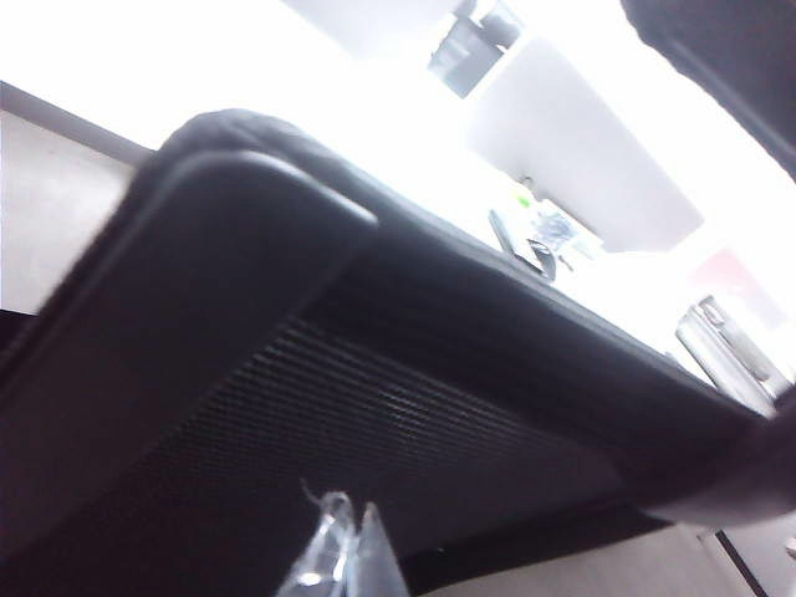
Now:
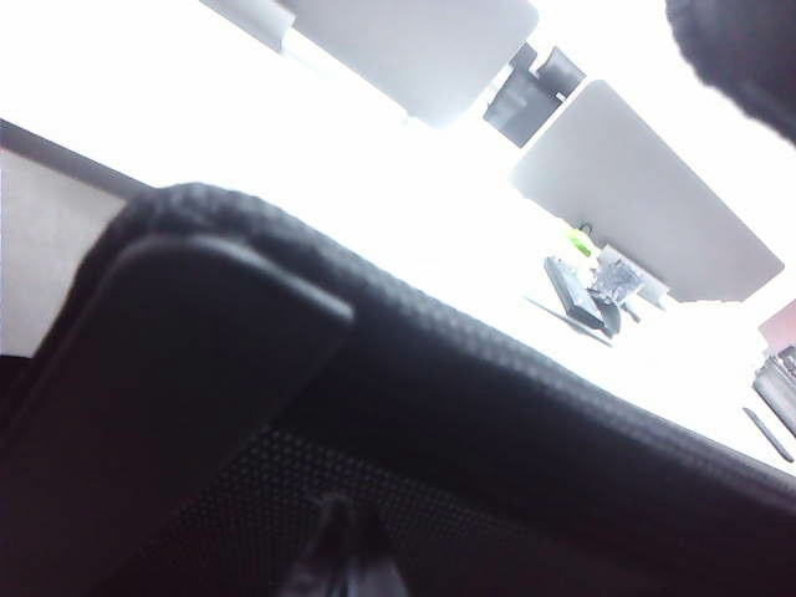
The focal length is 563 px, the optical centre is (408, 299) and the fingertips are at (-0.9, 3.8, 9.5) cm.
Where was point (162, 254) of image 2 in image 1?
[217, 166]
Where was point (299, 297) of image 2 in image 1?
[331, 205]
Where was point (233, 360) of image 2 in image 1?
[268, 257]
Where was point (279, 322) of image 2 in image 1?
[309, 224]
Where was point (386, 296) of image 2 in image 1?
[399, 207]
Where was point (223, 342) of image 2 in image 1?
[261, 241]
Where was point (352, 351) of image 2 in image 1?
[371, 253]
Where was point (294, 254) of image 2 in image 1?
[326, 169]
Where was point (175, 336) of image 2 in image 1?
[221, 235]
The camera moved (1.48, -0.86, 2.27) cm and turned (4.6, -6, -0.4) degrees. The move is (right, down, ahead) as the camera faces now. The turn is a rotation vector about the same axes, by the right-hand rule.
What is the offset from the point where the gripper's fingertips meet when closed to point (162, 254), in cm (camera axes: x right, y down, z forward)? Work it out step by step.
In image 1: (217, 166)
Lens distortion: small
With the camera's turn undone = (217, 166) rotated by (-4.6, 6, 0.4) degrees = (284, 215)
Shift in x = 284 − 162 = 122 px
Pixels from centre = 284 − 408 = -124 px
Depth = (focal length × move right − pixels from centre × move ahead) / shift = (563 × 1.48 − (-124) × 2.27) / 122 = (833.24 − (-281.48)) / 122 = 1114.72 / 122 = 9.1 cm
Right of the camera = (x − centre x) × depth / focal length = (162 − 408) × 9.1 / 563 = -4.0 cm
Down from the camera = (y − centre y) × depth / focal length = (254 − 299) × 9.1 / 563 = -0.7 cm
Offset = (right, down, depth) − fingertips = (-4.0, -0.7, 9.1) − (-0.9, 3.8, 9.5) = (-3.1, -4.5, -0.4) cm
If I closed now, would that point be between the fingertips? no
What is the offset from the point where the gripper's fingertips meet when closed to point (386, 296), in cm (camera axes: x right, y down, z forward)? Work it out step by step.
In image 1: (399, 207)
Lens distortion: small
With the camera's turn undone = (399, 207) rotated by (-4.6, 6, 0.4) degrees = (458, 253)
Shift in x = 458 − 386 = 72 px
Pixels from centre = 458 − 408 = 50 px
Depth = (focal length × move right − pixels from centre × move ahead) / shift = (563 × 1.48 − 50 × 2.27) / 72 = (833.24 − 113.5) / 72 = 719.74 / 72 = 10.0 cm
Right of the camera = (x − centre x) × depth / focal length = (386 − 408) × 10.0 / 563 = -0.4 cm
Down from the camera = (y − centre y) × depth / focal length = (296 − 299) × 10.0 / 563 = -0.1 cm
Offset = (right, down, depth) − fingertips = (-0.4, -0.1, 10.0) − (-0.9, 3.8, 9.5) = (0.5, -3.9, 0.5) cm
If I closed now, would that point be between the fingertips? no
